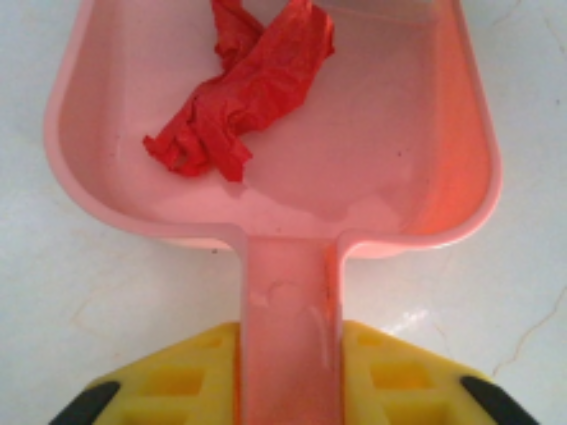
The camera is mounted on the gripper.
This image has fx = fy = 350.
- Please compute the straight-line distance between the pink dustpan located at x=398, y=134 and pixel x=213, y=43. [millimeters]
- ~85 mm
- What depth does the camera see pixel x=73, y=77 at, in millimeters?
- Maybe 103 mm.
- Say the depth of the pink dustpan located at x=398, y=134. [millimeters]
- Roughly 147 mm.
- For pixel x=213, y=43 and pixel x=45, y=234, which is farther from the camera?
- Farther: pixel x=213, y=43
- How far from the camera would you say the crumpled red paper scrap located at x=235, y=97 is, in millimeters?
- It's about 122 mm away.
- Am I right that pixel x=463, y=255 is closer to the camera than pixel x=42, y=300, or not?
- no
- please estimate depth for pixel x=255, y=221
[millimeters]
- Somewhere near 133 mm.
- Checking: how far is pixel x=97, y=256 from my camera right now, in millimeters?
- Maybe 118 mm.
